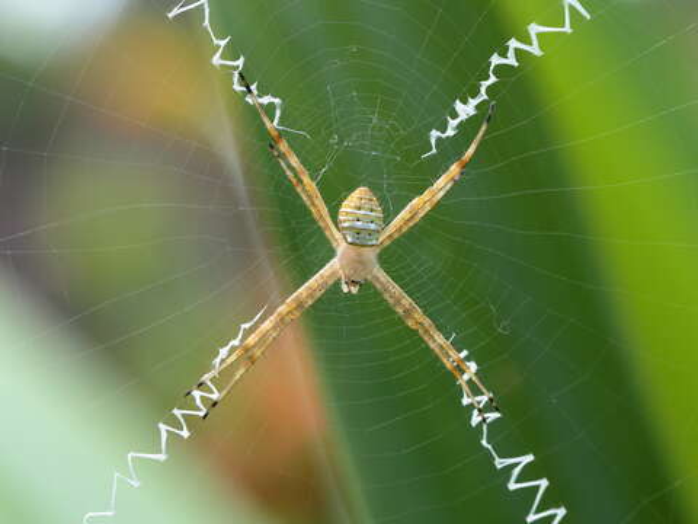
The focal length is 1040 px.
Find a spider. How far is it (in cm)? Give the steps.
Position in the image: (352, 262)
Opposite edges: (204, 417), (361, 189)
Size in pixels = sqrt((361 - 204)^2 + (417 - 189)^2) = 277 px
Actual size: about 2.7 cm
Distance from the camera = focal length * actual size / size in pixels = 1040 * 2.7 / 277 = 10.1 cm
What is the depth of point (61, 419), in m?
0.070
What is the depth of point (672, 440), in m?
0.076
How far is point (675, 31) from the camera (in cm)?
7.3
